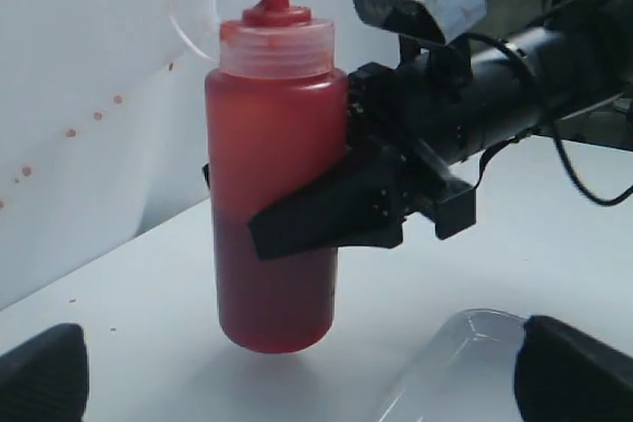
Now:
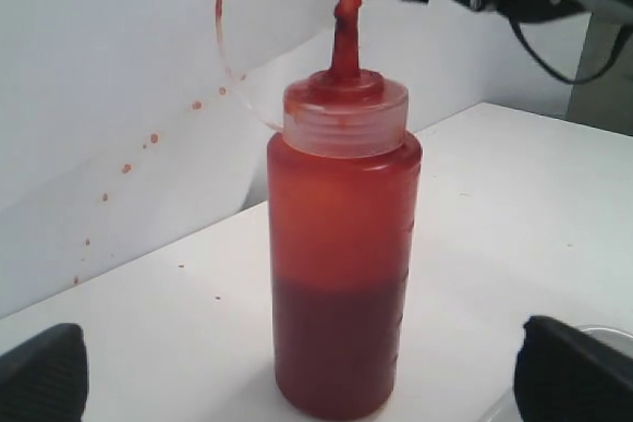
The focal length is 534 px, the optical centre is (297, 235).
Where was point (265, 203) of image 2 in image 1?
[161, 225]
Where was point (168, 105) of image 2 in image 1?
[38, 135]
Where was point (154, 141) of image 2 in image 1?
[26, 174]
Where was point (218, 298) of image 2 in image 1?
[113, 329]
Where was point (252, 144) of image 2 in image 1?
[139, 167]
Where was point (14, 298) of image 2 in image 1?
out of view
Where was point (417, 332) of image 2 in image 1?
hidden
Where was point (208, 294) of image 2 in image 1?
[103, 327]
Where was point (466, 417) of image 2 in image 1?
[365, 413]
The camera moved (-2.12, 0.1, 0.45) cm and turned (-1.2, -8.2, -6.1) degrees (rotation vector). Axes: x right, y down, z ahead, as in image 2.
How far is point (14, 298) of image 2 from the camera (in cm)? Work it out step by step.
Same point in image 1: out of view, so can't triangulate
Depth by eye ≈ 35.1 cm
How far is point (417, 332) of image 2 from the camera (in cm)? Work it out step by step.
Same point in image 1: hidden, so can't triangulate
Depth by eye ≈ 34.7 cm
